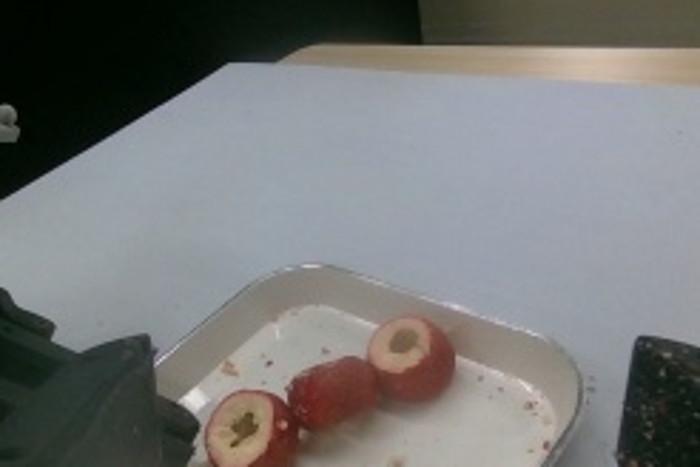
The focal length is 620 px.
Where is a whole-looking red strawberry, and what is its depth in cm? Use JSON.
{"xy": [334, 388], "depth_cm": 19.7}
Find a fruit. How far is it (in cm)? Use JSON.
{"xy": [411, 351], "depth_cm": 20.7}
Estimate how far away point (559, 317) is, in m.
0.233
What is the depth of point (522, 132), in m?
0.349
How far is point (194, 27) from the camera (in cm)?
102.1
